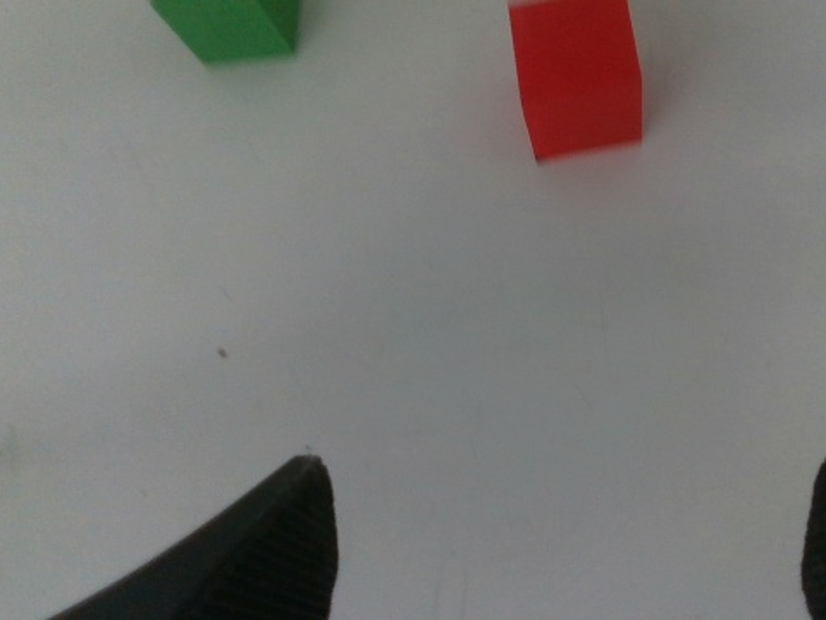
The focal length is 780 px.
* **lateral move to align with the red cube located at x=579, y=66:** right: 0.6 inches
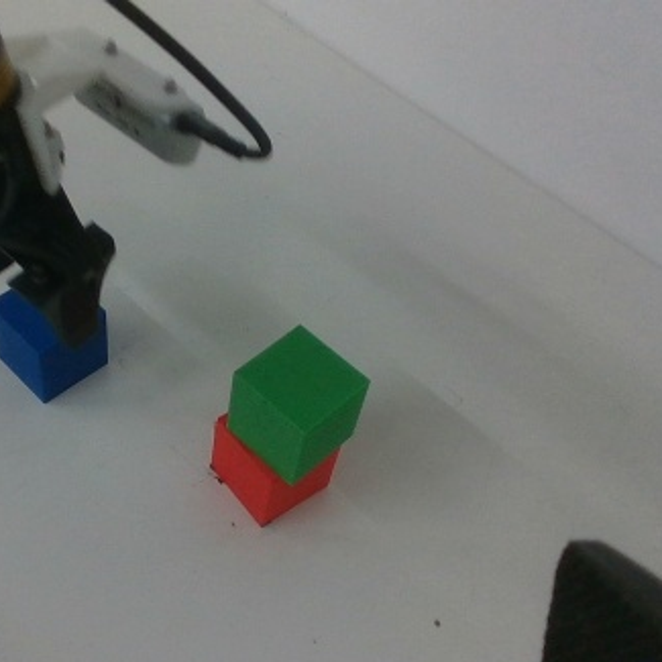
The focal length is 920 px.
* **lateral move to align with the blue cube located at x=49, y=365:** left: 4.1 inches
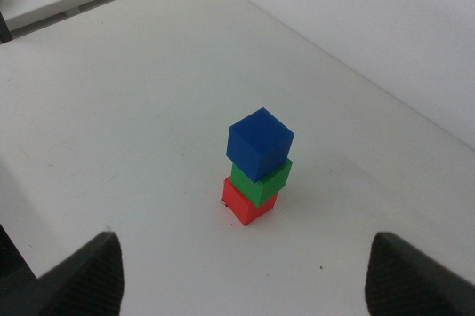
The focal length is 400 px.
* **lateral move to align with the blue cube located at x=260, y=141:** right: 1.3 inches
